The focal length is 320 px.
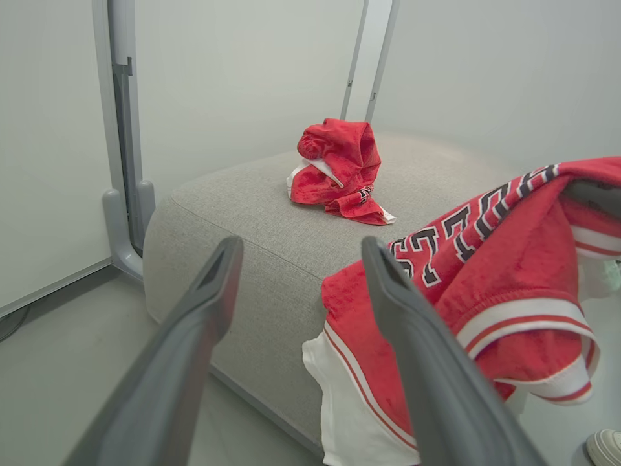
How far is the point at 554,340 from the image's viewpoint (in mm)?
172

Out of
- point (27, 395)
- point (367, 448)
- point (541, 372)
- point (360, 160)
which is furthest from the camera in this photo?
point (27, 395)

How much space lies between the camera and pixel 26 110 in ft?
1.570

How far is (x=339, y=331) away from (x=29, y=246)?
59.7 centimetres

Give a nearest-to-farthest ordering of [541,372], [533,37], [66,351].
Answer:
[541,372] → [66,351] → [533,37]

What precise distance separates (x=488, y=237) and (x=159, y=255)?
438 mm

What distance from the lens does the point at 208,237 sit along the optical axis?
1.389 ft

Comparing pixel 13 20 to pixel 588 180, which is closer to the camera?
pixel 588 180

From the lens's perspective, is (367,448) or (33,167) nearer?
(367,448)

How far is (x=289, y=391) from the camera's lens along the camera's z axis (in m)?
0.401

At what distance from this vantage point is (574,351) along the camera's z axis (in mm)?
170

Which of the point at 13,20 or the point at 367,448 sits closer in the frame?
the point at 367,448

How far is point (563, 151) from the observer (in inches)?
41.84

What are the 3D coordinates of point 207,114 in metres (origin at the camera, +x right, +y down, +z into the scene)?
(-0.262, -0.306, 0.803)

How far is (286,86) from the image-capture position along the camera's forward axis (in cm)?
103.8

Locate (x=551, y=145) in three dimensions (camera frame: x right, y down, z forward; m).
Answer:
(0.858, -0.309, 1.077)

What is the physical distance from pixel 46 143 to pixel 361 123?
1.736ft

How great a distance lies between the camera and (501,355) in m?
0.189

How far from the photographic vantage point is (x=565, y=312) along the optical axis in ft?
0.573

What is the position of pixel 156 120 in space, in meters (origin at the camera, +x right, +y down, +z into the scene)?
(-0.341, -0.249, 0.689)

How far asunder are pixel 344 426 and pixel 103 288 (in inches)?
26.26

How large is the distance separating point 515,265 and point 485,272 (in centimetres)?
1.7

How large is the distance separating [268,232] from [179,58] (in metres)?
0.521
